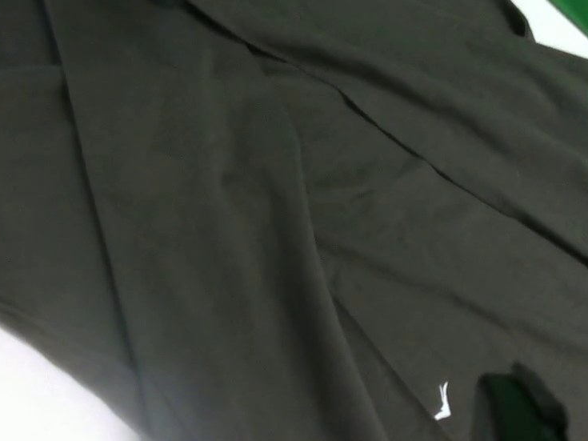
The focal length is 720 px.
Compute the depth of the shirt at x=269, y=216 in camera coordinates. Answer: ~483 mm.
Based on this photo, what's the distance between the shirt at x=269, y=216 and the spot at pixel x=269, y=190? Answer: ~19 mm.
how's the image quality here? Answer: it's a bit soft, and the dark object at the bottom edge is blurry.
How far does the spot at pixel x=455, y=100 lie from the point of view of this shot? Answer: ~560 mm.
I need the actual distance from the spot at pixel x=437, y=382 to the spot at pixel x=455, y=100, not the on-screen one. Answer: ~221 mm.
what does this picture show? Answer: a close view of dark grey fabric, likely a garment, lying in folds on a white surface, with a dark blurry object at the bottom edge.
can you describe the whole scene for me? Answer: dark grey cloth with several folds and creases fills most of the view. white surface shows at the lower left and upper right, with a bit of green in the top right corner. near the bottom right there's a small white mark on the cloth beside a dark, blurry shape.
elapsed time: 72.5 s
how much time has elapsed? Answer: 72.5 seconds have elapsed.
